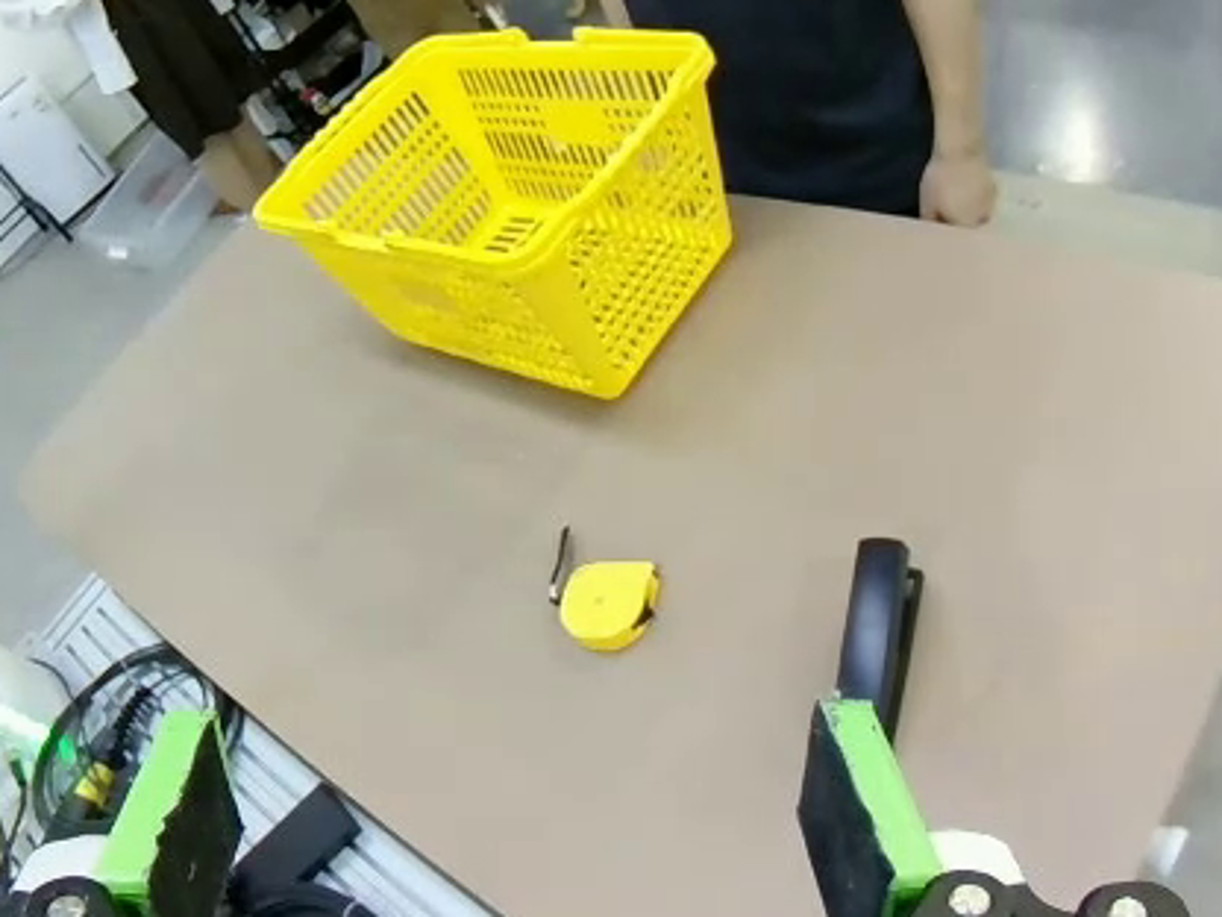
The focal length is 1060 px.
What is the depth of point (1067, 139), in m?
2.072
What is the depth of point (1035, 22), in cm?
237.1
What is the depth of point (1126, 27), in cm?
221.0
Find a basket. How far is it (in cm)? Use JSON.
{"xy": [512, 195], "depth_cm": 103.8}
